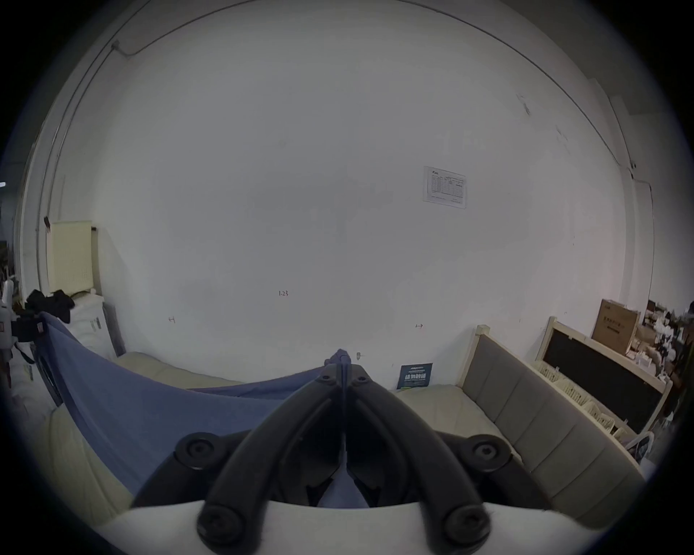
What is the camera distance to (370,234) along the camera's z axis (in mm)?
799

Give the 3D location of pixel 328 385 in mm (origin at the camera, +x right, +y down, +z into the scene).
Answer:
(-8, 49, 85)

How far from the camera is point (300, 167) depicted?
2.387 feet

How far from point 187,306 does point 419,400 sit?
119.1 centimetres

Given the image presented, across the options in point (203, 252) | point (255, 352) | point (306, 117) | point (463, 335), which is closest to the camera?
point (306, 117)

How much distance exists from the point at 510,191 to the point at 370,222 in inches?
31.70

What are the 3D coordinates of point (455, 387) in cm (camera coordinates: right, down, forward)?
(57.1, 57.7, 88.4)

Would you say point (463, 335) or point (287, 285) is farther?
point (463, 335)

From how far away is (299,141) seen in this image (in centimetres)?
70.4

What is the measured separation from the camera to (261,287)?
0.80 m

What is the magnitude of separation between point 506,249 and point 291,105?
1.24 meters

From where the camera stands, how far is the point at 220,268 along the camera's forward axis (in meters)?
0.77

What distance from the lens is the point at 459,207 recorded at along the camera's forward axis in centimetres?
80.1

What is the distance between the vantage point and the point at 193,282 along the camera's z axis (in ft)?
2.53

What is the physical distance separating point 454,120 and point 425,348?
1134 mm

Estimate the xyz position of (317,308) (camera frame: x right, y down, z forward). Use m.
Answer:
(-0.123, 0.126, 0.835)

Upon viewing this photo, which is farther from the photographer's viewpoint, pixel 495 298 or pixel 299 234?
pixel 495 298

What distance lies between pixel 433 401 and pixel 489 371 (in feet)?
0.96

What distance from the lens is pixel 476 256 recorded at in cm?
84.8

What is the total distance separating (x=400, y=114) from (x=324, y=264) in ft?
2.48

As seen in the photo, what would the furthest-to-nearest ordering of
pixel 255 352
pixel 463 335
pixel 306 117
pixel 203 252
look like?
pixel 463 335, pixel 255 352, pixel 203 252, pixel 306 117

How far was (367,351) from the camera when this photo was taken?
2.918ft
